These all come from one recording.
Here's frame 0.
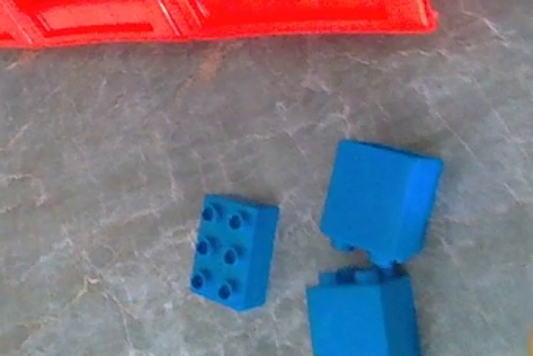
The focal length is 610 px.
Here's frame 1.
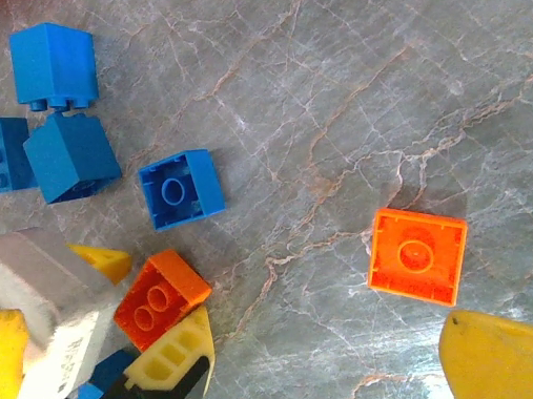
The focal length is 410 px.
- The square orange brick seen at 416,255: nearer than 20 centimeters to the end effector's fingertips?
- yes
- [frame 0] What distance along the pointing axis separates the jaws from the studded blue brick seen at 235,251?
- 14.9 centimeters
